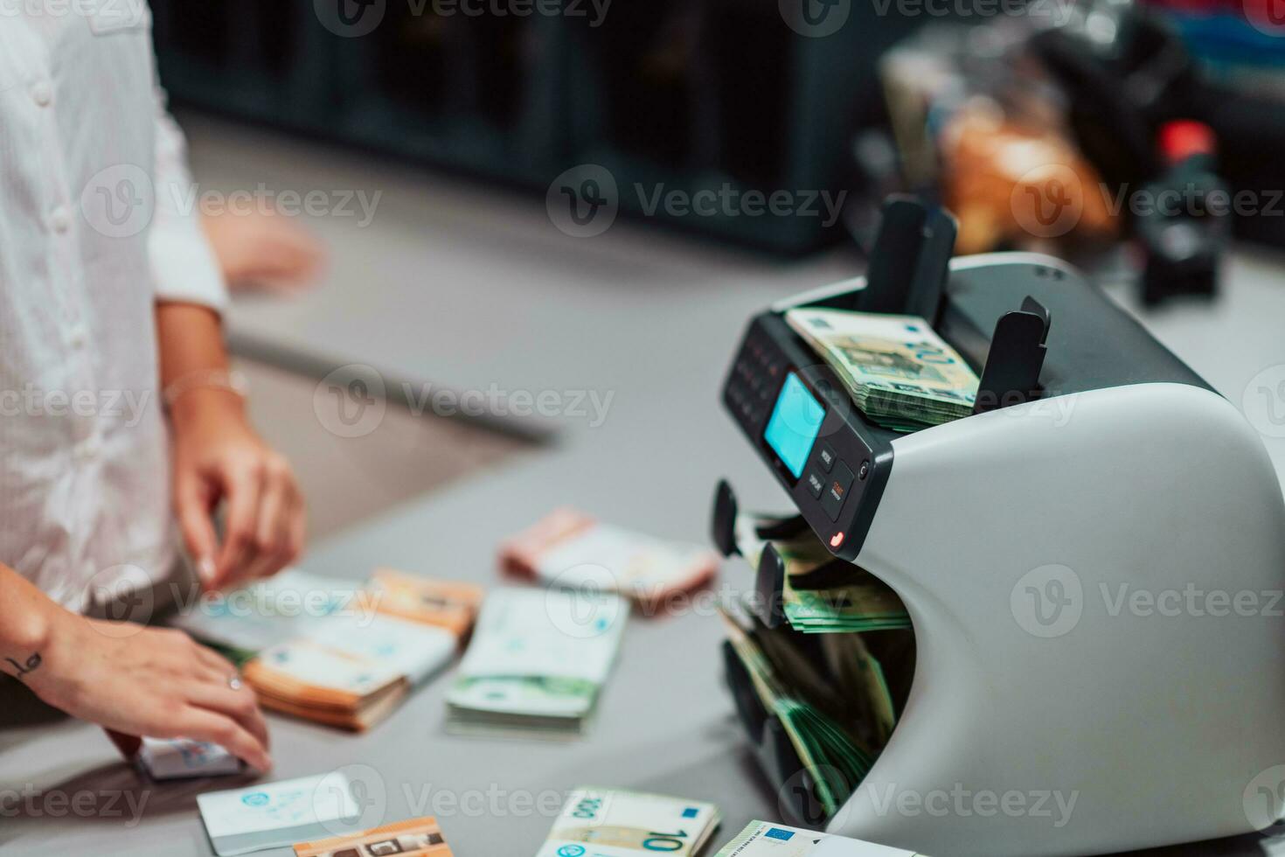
A ruler laid along the green euro banknote at <802, 720> would read about 0.14 m.
From where the picture was taken, the green euro banknote at <802, 720> is about 1.32 m away.
The machine control panel at <809, 432> and the green euro banknote at <802, 720> sit about 0.19 m from each other.
